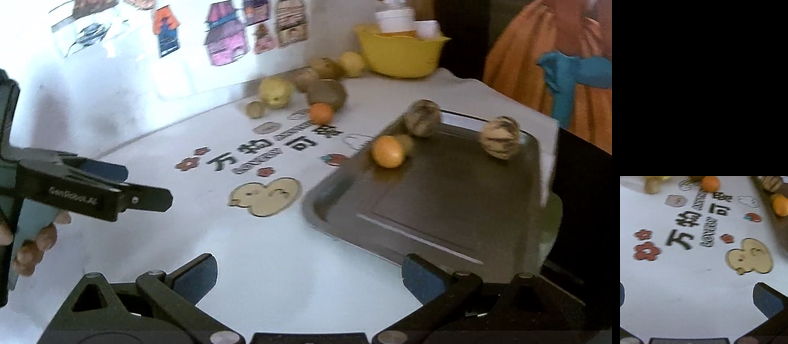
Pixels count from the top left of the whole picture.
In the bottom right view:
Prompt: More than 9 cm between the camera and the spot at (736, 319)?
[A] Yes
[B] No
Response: A

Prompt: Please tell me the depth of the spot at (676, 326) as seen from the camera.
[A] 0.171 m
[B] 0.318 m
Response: A

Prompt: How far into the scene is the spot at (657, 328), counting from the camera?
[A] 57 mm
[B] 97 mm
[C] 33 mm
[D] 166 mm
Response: D

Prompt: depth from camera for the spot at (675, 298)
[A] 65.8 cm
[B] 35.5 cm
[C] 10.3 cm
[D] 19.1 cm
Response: D

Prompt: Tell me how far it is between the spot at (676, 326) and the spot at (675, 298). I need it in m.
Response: 0.030 m

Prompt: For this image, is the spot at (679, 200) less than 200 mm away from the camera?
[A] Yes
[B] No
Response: B

